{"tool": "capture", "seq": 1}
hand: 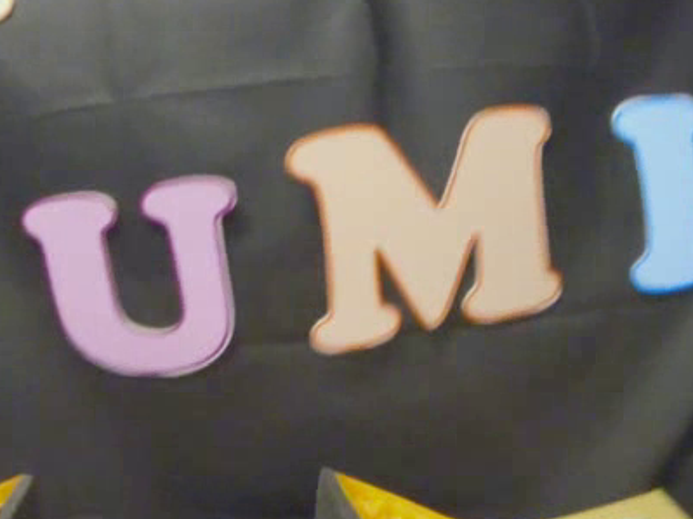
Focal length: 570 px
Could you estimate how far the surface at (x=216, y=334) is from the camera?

Somewhere near 79.4cm.

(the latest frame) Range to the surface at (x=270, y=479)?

The camera is 81.5cm from the surface at (x=270, y=479).

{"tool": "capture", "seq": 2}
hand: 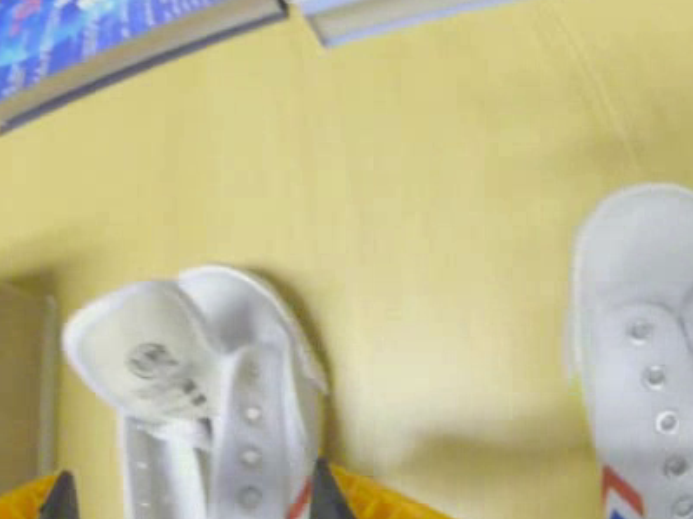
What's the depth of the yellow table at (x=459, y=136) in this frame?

Approximately 28.6cm.

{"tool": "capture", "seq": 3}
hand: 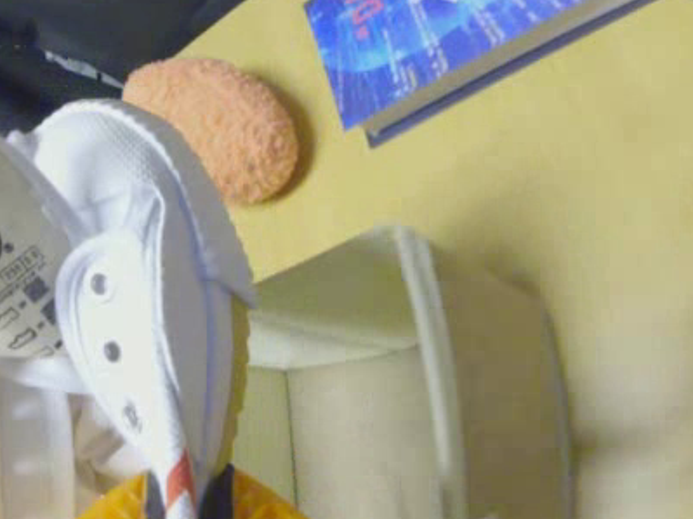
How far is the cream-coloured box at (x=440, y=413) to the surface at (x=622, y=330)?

It comes to 19.2cm.

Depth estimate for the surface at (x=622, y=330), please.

That's 31.2cm.

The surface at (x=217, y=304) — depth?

Looks like 13.3cm.

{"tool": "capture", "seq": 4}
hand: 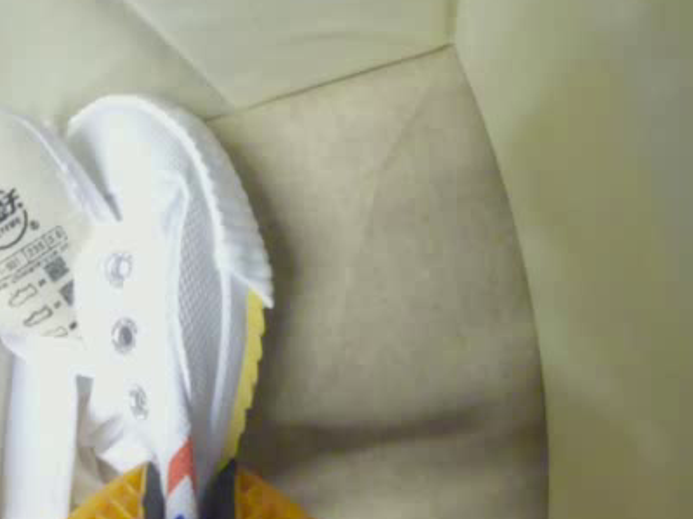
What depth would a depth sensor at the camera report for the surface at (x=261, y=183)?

Looks like 22.2cm.

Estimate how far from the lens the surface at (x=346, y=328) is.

It's roughly 21.6cm from the lens.

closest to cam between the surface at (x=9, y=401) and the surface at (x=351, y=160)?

Pretty sure it's the surface at (x=9, y=401).

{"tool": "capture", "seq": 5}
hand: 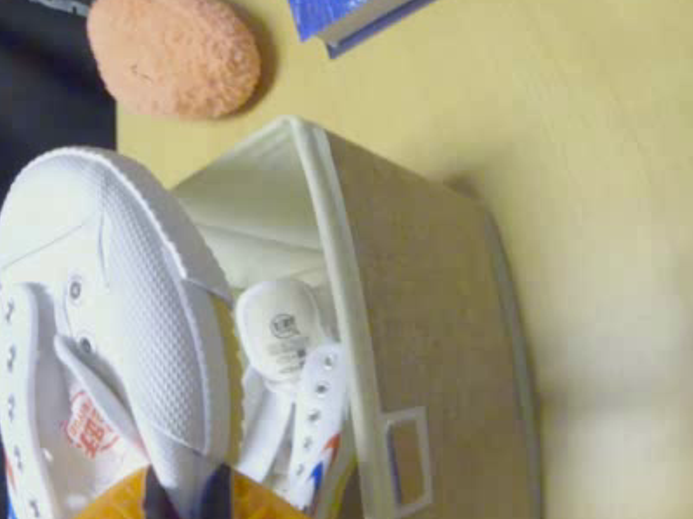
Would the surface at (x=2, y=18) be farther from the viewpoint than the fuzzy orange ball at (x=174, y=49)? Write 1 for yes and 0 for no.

1

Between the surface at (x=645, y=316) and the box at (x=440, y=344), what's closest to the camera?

The box at (x=440, y=344) is in front.

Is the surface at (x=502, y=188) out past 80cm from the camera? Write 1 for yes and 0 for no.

0

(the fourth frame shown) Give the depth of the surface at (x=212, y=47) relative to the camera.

I'd say 17.6cm.

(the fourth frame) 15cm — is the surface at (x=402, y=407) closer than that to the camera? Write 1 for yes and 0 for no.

0

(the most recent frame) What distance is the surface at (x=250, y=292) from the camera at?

30.4cm or so.

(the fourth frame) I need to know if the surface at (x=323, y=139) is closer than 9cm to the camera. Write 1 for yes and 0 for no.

0

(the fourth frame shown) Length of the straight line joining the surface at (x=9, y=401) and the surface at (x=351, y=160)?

The distance is about 15.8cm.

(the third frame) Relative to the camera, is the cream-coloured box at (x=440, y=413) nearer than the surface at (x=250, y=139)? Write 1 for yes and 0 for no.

1

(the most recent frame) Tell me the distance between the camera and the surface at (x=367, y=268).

19.4cm from the camera.

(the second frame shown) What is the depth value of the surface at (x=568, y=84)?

Roughly 27.4cm from the viewpoint.

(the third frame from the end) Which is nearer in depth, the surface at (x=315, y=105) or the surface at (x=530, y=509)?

Going with the surface at (x=530, y=509).

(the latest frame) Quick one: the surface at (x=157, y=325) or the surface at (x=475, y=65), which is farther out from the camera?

The surface at (x=475, y=65), I'd say.

